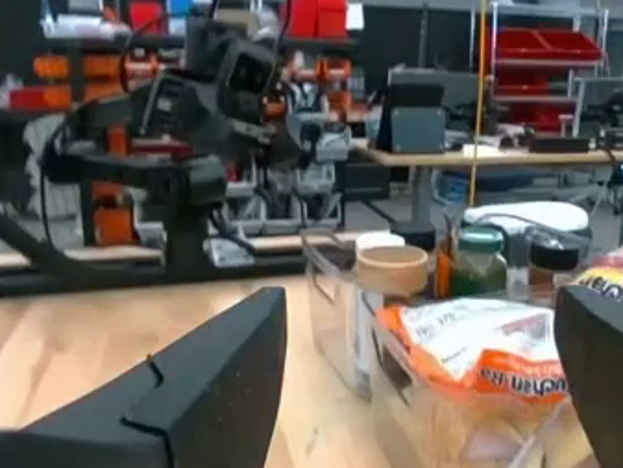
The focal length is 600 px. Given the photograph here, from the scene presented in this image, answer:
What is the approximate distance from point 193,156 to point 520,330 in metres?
0.51

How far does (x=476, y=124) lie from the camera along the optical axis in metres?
2.55

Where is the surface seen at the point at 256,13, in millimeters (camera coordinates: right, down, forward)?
(-213, -858, 2309)

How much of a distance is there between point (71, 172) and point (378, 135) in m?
1.73

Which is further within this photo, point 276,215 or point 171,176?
point 276,215

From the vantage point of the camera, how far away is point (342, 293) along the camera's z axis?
0.49 metres

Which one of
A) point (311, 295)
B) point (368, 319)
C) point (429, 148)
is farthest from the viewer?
point (429, 148)

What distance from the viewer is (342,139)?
2.36m

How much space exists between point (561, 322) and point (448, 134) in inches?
99.10

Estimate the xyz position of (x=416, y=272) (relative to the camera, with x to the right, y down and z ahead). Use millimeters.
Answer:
(84, 30, 468)

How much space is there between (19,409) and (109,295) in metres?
0.25

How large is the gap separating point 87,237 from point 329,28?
1377mm

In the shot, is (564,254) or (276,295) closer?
(276,295)

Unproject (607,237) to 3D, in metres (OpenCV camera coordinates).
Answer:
(1.668, 0.022, 3.232)

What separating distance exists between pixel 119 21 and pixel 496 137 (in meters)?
1.77

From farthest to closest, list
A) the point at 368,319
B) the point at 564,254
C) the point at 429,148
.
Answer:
1. the point at 429,148
2. the point at 564,254
3. the point at 368,319

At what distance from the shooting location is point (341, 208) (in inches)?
97.05

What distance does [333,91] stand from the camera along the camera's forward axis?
232.0 cm

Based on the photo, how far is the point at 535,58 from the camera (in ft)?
14.46

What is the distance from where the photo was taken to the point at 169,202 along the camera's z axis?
28.80 inches

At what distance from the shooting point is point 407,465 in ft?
1.28

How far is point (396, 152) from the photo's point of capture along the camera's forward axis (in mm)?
2362

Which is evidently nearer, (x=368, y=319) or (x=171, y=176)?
(x=368, y=319)
